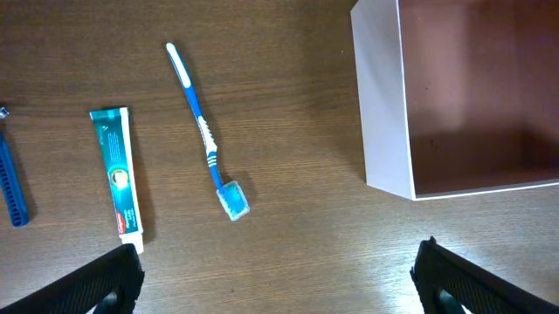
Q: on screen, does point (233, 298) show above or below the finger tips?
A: below
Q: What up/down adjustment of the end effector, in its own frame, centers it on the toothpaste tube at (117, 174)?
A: down by 2.4 inches
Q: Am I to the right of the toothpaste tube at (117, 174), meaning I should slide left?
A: yes
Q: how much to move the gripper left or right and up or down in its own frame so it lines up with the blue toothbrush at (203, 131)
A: left by 3.0 inches and down by 1.1 inches
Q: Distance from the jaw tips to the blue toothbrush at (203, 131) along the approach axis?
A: ~7.6 inches
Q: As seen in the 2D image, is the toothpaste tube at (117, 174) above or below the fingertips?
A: above
